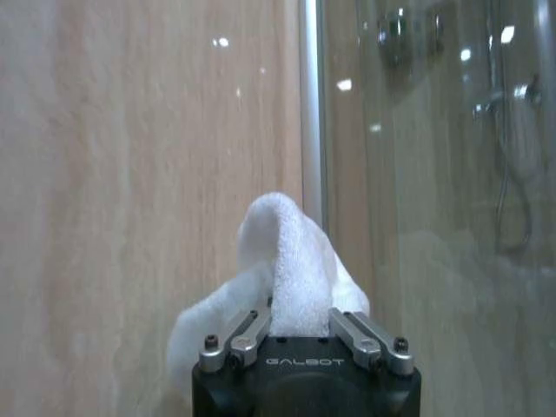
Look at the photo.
### Assess if the towel seen at (287, 269) is at a larger distance from the camera than point (87, 35). True or false?
false

### Can you tell how far point (103, 373) is from the camera? (Unit: centimeters) Leave out the unit.
27

### Depth estimate for point (226, 245), please. (Unit: centimeters) Leave out the unit.
40

### How distant is point (87, 35) from the towel seen at (287, 269)? (Unit: centimeters) Leave out the unit.
27

### How distant is point (226, 245) from point (493, 26)? (Unit: centimeters) Leave out the unit.
49

